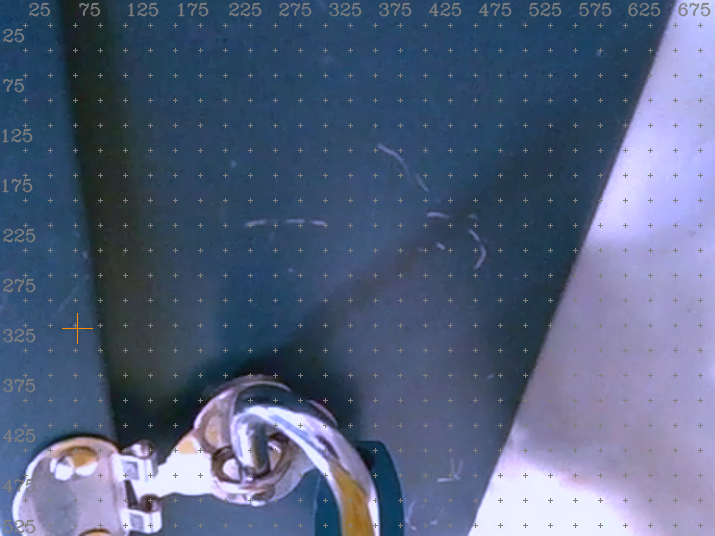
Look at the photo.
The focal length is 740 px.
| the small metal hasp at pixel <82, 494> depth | 8.7 cm |
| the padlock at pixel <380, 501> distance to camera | 9.0 cm |
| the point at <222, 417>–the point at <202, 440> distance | 0.4 cm |
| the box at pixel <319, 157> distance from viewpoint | 7.5 cm |
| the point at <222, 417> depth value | 8.8 cm |
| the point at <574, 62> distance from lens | 7.9 cm |
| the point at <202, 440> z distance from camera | 8.8 cm |
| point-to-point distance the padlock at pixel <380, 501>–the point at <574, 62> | 5.6 cm |
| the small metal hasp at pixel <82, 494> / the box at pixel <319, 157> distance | 5.0 cm |
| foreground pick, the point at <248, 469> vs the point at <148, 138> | The point at <148, 138> |
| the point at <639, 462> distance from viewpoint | 8.9 cm |
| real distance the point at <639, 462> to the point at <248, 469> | 4.9 cm |
